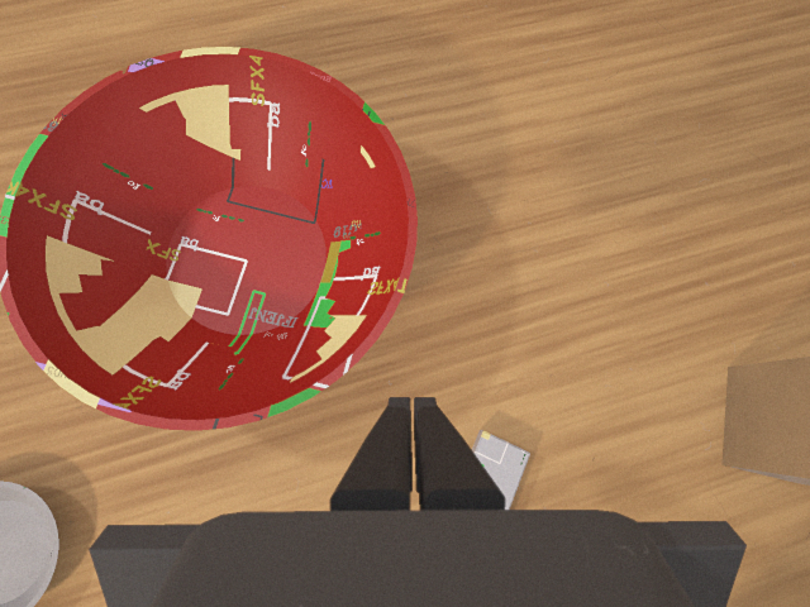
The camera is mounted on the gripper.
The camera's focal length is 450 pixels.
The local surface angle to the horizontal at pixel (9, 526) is 0 deg.
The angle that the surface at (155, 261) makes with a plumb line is 45 deg.
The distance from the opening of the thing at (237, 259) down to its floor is 4.5 centimetres.
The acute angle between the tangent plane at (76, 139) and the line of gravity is 33 deg.
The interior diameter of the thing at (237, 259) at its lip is 15.1 centimetres.
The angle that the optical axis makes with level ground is 76 deg.
